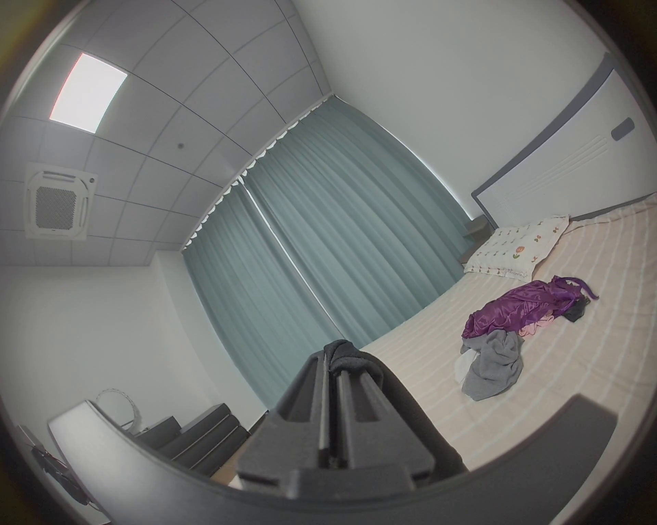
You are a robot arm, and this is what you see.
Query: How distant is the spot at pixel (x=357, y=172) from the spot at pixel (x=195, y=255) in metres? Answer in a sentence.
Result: The actual distance between the spot at pixel (x=195, y=255) and the spot at pixel (x=357, y=172) is close to 2.59 m.
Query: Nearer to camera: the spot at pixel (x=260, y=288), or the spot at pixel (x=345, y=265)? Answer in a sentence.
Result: Of the spot at pixel (x=260, y=288) and the spot at pixel (x=345, y=265), the shallower in depth is the spot at pixel (x=345, y=265).
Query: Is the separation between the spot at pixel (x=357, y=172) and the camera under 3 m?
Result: Yes
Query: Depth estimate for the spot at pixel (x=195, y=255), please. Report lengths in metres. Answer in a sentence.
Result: The scene depth at the spot at pixel (x=195, y=255) is 2.37 m.
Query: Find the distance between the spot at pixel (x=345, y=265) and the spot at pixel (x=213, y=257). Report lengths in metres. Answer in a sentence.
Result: The distance of the spot at pixel (x=345, y=265) from the spot at pixel (x=213, y=257) is about 1.87 m.
